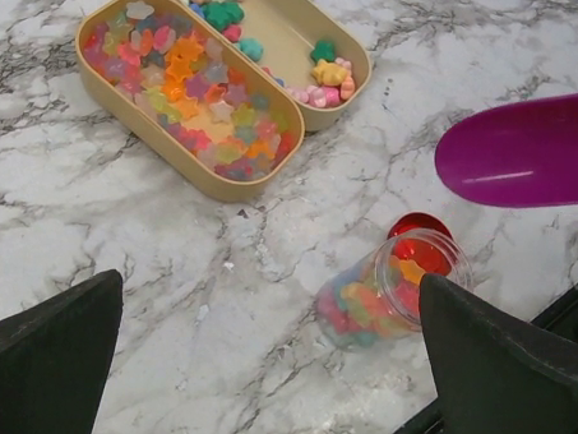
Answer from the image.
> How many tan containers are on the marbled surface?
Two
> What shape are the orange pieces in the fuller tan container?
Star-shaped
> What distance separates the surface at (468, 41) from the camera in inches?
approximately 22.8 inches
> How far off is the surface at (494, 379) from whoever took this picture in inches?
approximately 3.7 inches
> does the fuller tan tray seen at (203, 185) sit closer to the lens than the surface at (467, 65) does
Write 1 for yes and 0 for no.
1
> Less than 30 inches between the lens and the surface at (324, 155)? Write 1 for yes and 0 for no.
1
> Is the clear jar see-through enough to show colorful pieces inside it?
Yes, it is.
